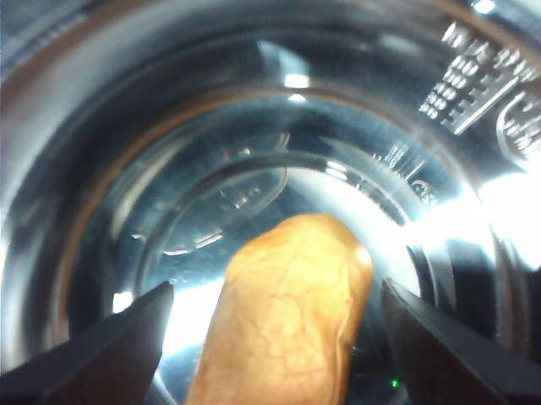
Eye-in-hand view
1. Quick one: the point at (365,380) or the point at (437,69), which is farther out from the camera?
the point at (365,380)
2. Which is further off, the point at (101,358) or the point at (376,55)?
the point at (376,55)
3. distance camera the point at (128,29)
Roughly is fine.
123 millimeters
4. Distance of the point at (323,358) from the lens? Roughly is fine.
104 millimeters
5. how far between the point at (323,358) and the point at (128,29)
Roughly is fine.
116 millimeters
